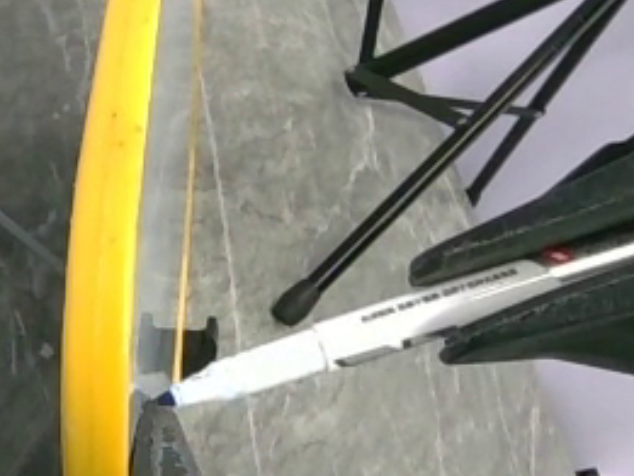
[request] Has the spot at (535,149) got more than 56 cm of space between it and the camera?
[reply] Yes
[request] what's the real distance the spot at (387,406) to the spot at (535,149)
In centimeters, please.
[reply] 38.1 cm
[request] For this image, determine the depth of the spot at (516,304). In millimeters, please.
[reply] 182 mm
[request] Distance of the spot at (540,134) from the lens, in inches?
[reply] 36.0 in
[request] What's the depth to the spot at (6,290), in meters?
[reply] 0.373 m
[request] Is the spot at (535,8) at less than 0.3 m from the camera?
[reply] No
